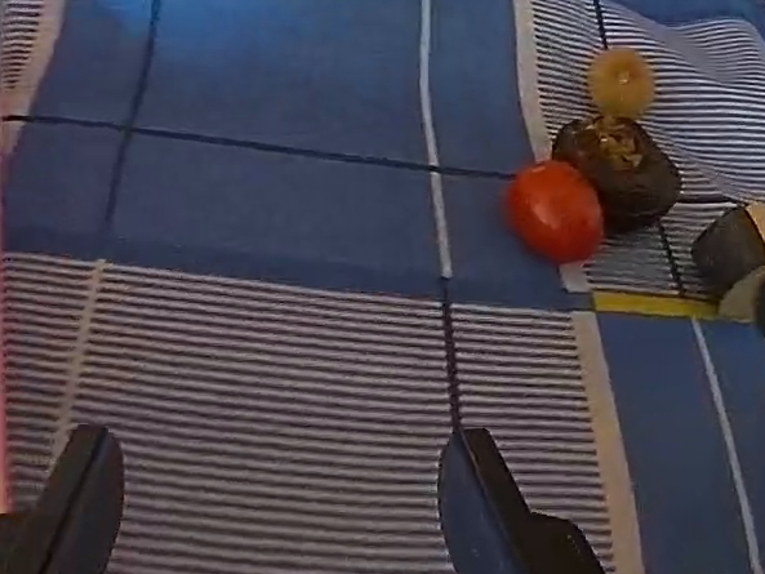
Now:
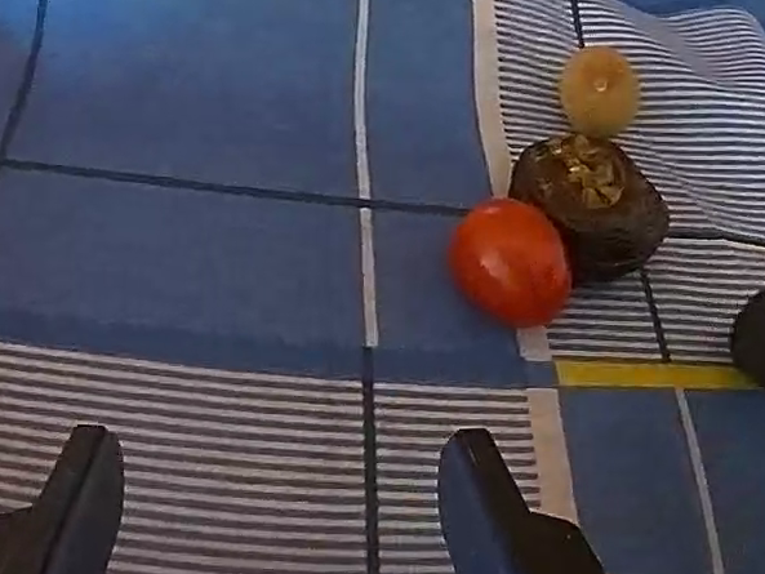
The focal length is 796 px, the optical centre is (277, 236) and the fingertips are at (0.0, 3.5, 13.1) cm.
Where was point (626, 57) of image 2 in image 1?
[643, 58]
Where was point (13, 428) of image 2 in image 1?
[159, 334]
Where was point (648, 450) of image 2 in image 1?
[671, 365]
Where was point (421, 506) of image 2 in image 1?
[492, 399]
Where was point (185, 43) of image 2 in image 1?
[277, 37]
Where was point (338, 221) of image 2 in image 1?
[413, 180]
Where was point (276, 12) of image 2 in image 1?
[352, 14]
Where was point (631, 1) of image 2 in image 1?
[647, 13]
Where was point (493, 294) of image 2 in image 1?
[542, 236]
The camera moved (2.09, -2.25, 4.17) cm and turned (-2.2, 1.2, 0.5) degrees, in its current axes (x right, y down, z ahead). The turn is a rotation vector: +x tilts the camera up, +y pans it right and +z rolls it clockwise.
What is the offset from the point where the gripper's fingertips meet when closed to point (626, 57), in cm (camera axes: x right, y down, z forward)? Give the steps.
Same point in image 1: (643, 58)
Lens distortion: too large to triangulate
Depth by eye ≈ 24.2 cm
Right of the camera ≈ 11.6 cm
Down from the camera ≈ -6.0 cm
Offset = (right, down, depth) − fingertips = (11.6, -6.0, 24.2) − (0.0, 3.5, 13.1) = (11.6, -9.5, 11.1) cm
Would the fingertips close on that exact spot? no
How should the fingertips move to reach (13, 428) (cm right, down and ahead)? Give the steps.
Same point in image 1: (159, 334)
Lens distortion: too large to triangulate
Depth by eye ≈ 15.3 cm
Right of the camera ≈ -5.4 cm
Down from the camera ≈ 3.9 cm
Offset = (right, down, depth) − fingertips = (-5.4, 3.9, 15.3) − (0.0, 3.5, 13.1) = (-5.4, 0.4, 2.2) cm
Would the fingertips close on that exact spot? no
